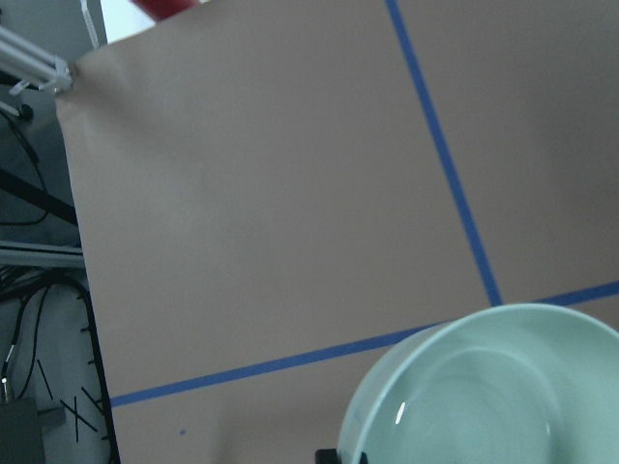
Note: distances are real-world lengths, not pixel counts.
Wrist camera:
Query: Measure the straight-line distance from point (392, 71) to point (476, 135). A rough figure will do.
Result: About 10cm, straight-line.
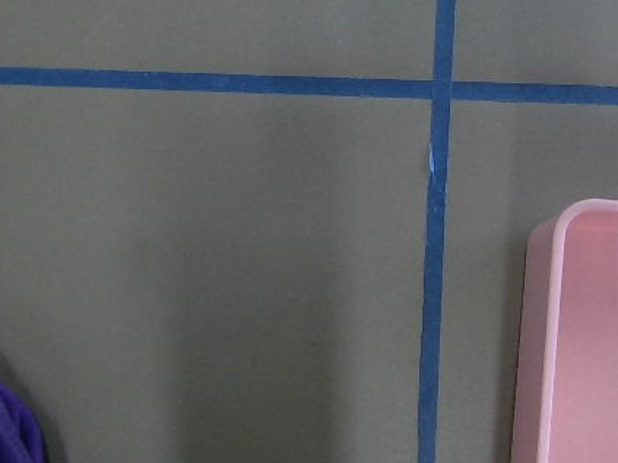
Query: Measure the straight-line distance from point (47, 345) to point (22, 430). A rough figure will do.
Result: About 5cm, straight-line.
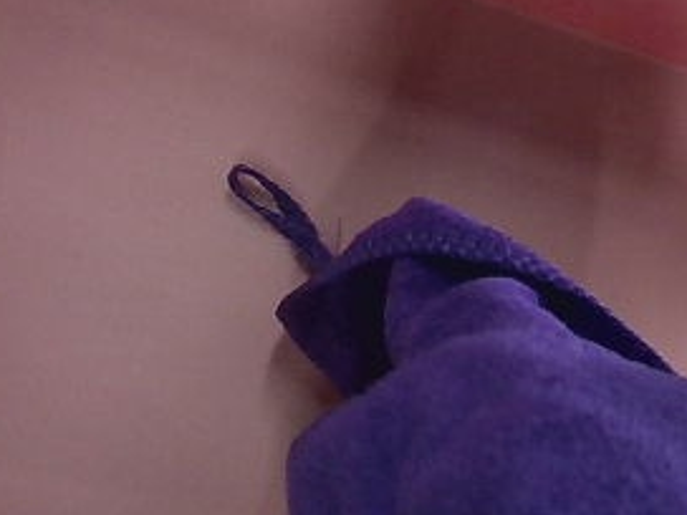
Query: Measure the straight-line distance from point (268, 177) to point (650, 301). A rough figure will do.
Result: About 12cm, straight-line.
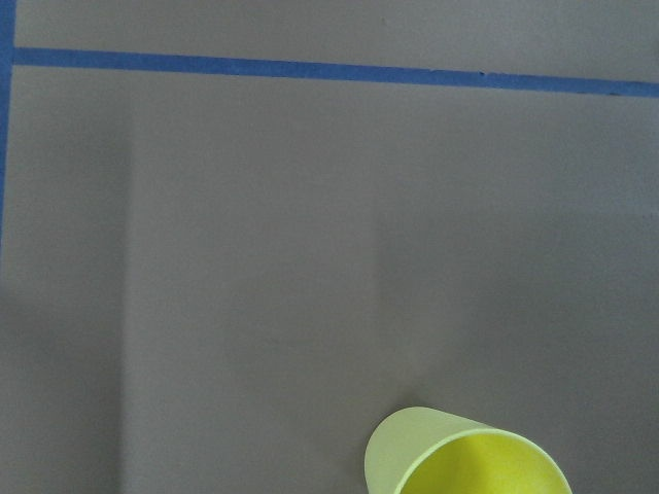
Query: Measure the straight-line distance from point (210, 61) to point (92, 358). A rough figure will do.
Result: About 17cm, straight-line.
